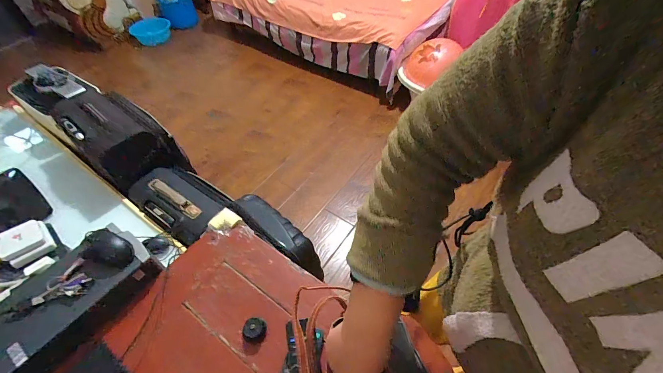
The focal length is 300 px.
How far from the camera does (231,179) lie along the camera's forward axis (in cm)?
200.9

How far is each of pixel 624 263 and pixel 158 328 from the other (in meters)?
0.68

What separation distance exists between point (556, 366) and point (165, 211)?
1154mm

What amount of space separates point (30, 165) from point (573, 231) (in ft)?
6.28

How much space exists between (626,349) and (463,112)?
0.21m

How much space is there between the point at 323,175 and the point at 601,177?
1.64 meters

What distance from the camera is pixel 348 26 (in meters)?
2.12

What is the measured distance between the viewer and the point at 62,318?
1.752 feet

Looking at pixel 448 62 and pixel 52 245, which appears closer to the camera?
pixel 52 245

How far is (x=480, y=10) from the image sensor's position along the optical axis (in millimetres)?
1857

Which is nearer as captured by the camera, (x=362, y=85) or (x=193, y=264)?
(x=193, y=264)

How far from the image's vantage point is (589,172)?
205 millimetres

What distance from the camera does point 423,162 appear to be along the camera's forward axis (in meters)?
0.31

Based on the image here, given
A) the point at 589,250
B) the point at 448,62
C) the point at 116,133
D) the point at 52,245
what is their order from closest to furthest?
1. the point at 589,250
2. the point at 52,245
3. the point at 116,133
4. the point at 448,62

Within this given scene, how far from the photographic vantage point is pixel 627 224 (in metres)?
0.20

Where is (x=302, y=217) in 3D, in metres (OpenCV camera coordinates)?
(-0.155, 0.170, 1.654)

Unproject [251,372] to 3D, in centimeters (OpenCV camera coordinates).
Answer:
(-14.0, 32.5, 53.1)

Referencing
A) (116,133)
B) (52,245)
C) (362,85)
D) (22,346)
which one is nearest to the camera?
(22,346)

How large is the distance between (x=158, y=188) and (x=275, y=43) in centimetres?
182.9

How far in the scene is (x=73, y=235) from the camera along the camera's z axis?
1.10m

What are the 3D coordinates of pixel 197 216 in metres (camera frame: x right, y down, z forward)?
(-0.479, 0.108, 1.089)

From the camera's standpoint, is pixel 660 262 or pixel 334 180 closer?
pixel 660 262

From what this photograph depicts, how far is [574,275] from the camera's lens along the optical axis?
23.4 centimetres
